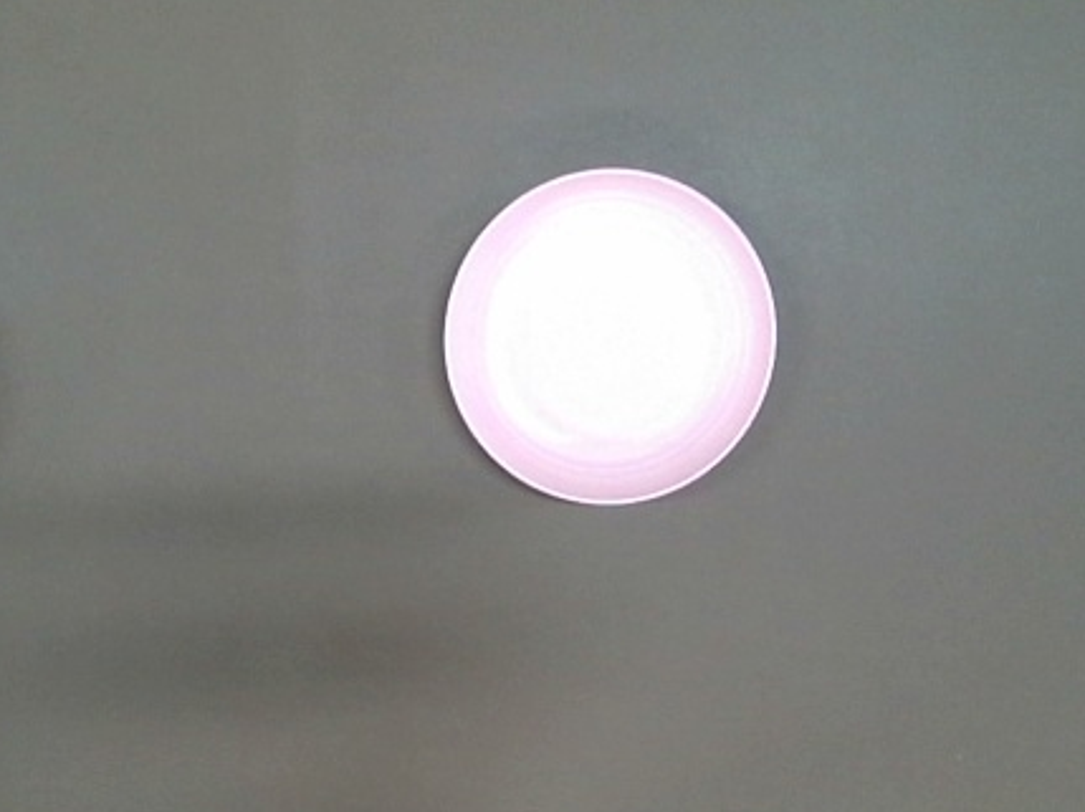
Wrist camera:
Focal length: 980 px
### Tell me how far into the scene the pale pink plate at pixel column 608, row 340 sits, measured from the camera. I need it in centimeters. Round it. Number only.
60

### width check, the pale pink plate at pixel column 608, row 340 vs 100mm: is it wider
Yes.

